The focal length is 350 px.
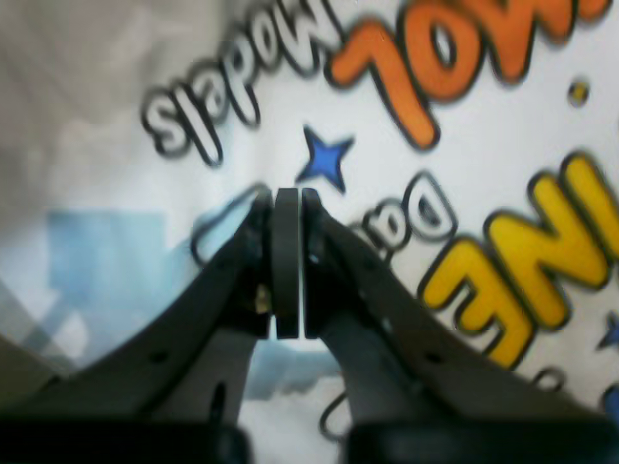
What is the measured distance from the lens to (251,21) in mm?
143

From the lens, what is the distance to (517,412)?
0.153 feet

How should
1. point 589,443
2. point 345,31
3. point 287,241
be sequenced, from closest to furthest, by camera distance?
point 589,443
point 287,241
point 345,31

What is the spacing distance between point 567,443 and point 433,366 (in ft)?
0.068

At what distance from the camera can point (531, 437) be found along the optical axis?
0.036m

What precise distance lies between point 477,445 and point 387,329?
28 mm

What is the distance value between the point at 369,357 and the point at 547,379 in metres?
0.178

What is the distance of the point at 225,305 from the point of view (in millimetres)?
72

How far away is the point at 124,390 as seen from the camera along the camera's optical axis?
5.0 cm

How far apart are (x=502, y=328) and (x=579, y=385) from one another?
6.4 centimetres

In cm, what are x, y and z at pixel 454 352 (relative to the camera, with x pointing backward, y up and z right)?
(-6.0, -2.1, 2.5)

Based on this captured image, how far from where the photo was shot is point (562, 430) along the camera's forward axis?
0.037 metres

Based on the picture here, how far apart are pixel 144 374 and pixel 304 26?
143 mm

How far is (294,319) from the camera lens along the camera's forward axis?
0.096 meters

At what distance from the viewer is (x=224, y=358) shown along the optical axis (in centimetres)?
7.2

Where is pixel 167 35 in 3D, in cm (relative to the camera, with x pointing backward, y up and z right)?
(-13.9, 7.7, -5.5)

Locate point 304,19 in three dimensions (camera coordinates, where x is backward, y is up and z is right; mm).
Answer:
(-146, 88, -2)

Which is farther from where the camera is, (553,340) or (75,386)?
(553,340)

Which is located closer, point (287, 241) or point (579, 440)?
point (579, 440)

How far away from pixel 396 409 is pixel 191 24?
151mm

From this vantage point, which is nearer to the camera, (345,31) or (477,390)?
(477,390)

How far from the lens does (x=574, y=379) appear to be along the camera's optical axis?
7.57 inches

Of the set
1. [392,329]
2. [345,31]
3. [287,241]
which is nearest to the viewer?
[392,329]
